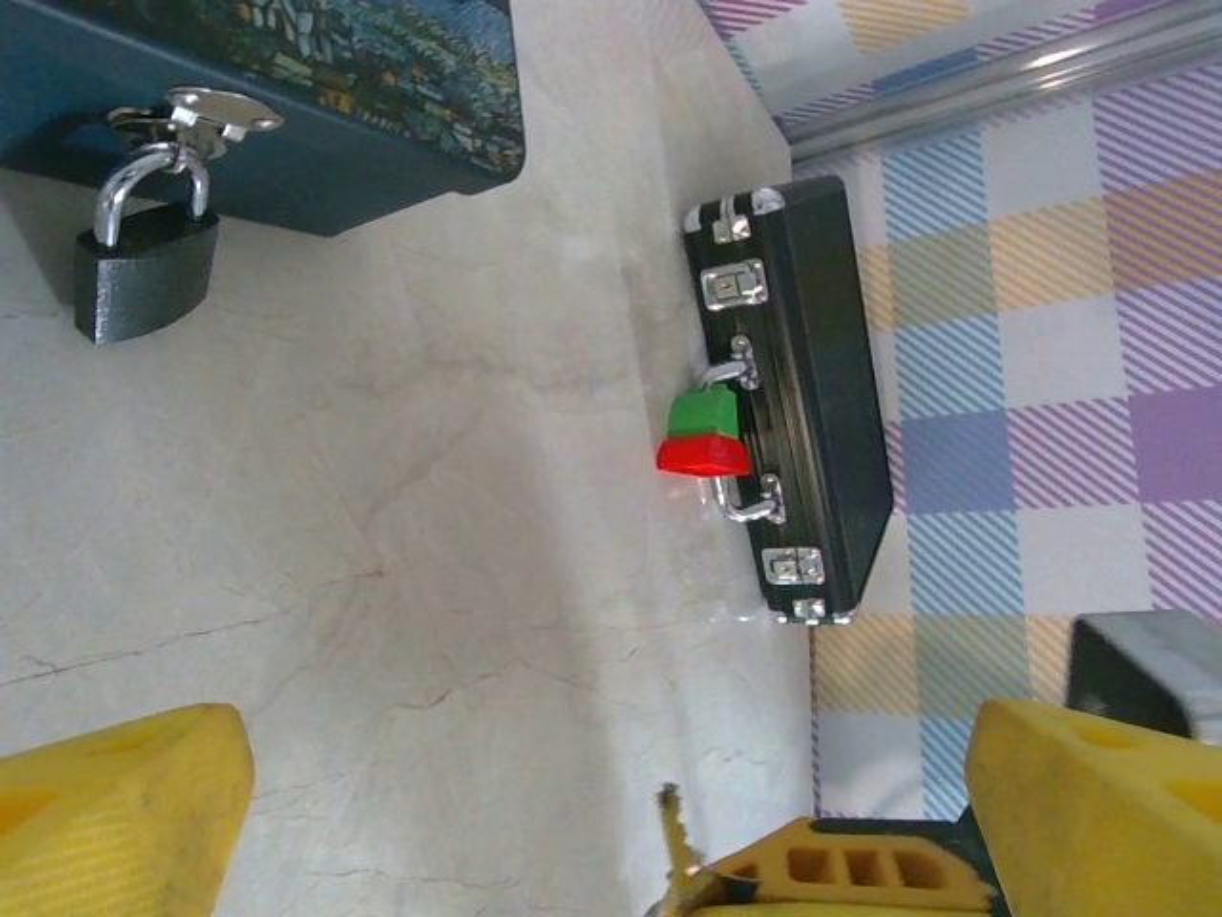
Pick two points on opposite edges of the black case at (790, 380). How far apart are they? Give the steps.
True span ≈ 29.2 cm
Endpoints: (760, 189), (829, 621)
Apparent span = √((829 − 760)² + (621 − 189)²) = 437 px
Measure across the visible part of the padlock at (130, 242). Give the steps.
True span ≈ 3.0 cm
Endpoints: (77, 242), (214, 242)
Apparent span = 214 − 77 = 137 px
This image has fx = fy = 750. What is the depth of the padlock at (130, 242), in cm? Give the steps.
Distance = focal length × true span / apparent span = 750 × 3.0 / 137 = 16.4 cm
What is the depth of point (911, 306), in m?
0.704
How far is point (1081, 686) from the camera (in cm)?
16.3
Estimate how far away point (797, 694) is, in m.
0.603
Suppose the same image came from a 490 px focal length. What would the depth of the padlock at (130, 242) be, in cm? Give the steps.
Distance = focal length × true span / apparent span = 490 × 3.0 / 137 = 10.7 cm
